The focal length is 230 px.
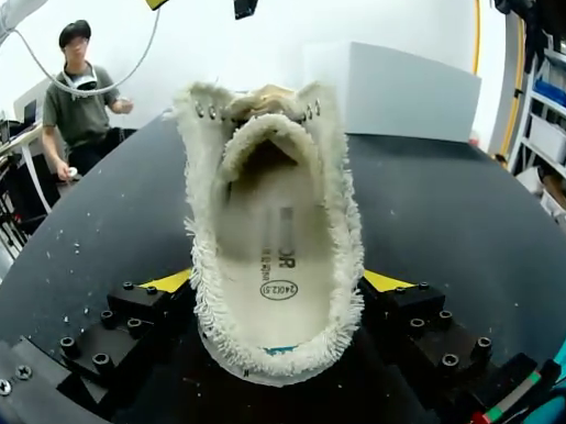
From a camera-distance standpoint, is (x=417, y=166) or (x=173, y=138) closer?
(x=417, y=166)

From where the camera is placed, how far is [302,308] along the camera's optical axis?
96 millimetres

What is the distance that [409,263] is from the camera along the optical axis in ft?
0.456

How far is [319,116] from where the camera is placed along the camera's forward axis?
0.117 m

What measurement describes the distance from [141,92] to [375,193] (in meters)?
1.719

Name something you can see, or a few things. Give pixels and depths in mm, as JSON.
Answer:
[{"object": "shoe", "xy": [272, 207], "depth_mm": 135}, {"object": "pale insole", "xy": [274, 248], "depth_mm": 120}]

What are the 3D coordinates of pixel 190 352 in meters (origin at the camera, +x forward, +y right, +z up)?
(0.095, -0.045, -0.072)

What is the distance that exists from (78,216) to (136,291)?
0.184 m

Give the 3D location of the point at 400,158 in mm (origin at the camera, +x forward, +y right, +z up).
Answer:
(266, 151, 66)

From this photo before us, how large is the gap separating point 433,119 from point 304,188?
0.335 meters

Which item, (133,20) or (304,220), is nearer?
(304,220)

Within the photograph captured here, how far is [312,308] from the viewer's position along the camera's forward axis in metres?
0.095

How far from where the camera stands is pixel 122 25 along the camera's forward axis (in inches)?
35.37

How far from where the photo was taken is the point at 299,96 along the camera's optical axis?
0.143 meters

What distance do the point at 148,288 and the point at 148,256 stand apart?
0.256ft

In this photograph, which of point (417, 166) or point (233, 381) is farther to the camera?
point (417, 166)

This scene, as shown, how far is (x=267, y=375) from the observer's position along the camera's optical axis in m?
0.069

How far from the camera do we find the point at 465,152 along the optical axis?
304 mm
